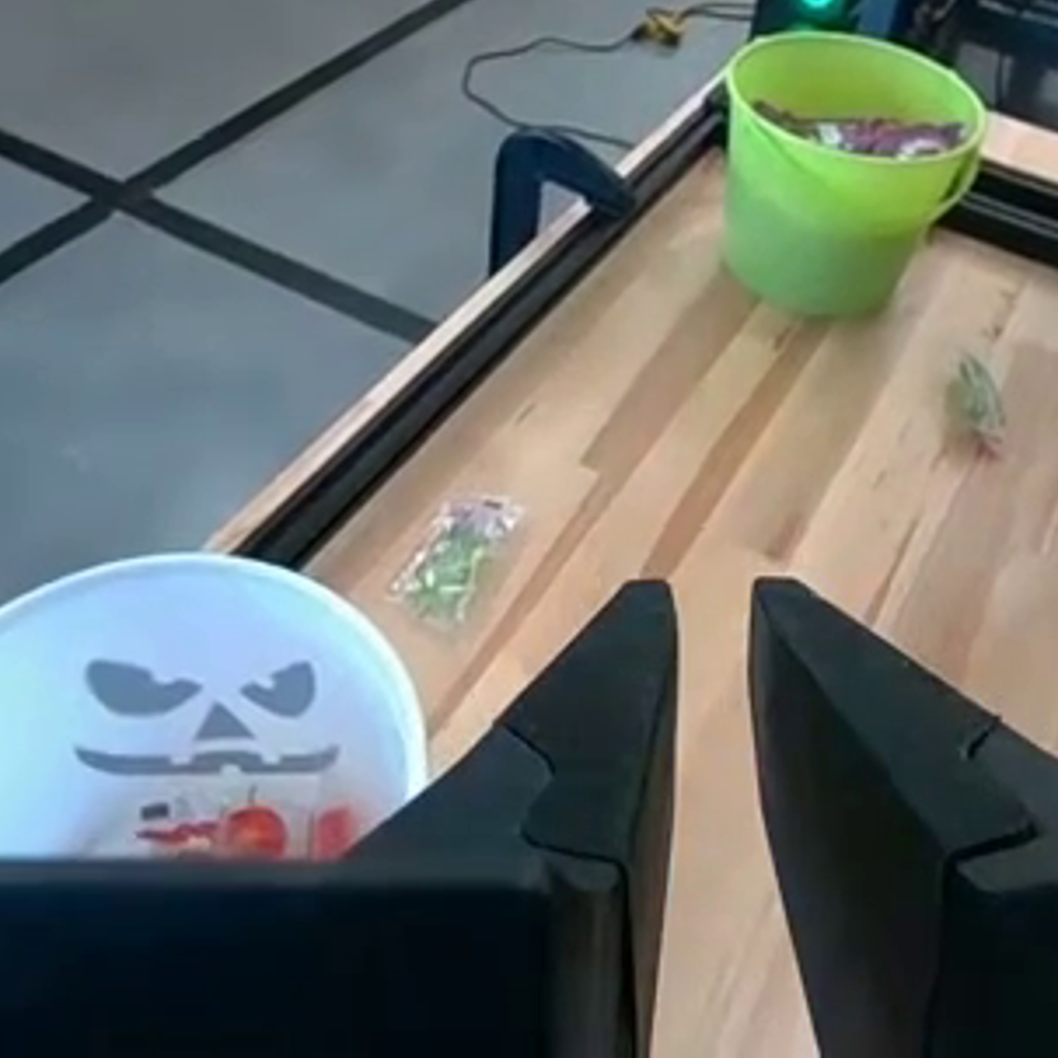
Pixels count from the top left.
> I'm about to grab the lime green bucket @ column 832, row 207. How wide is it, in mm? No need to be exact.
Roughly 133 mm
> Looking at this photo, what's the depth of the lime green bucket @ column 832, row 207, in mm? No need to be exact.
Roughly 608 mm
